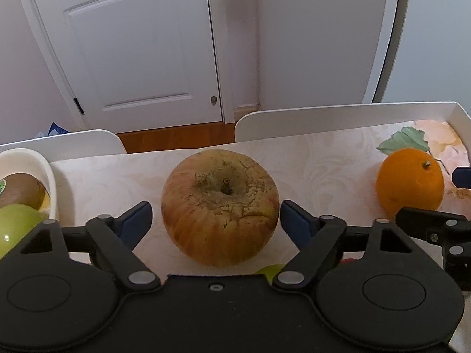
the large wrinkled reddish-brown apple at 219,196, width
(in metres)
0.063

the kiwi vs the large wrinkled reddish-brown apple at 219,196, which is further away
kiwi

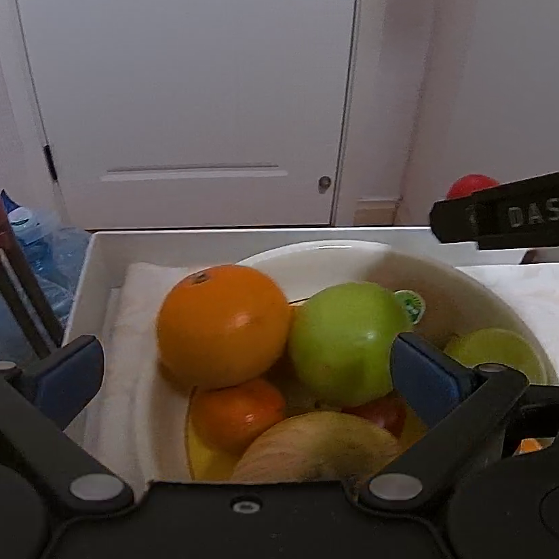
the white bowl at 463,306 vs the large orange at 221,324, which is further away
white bowl

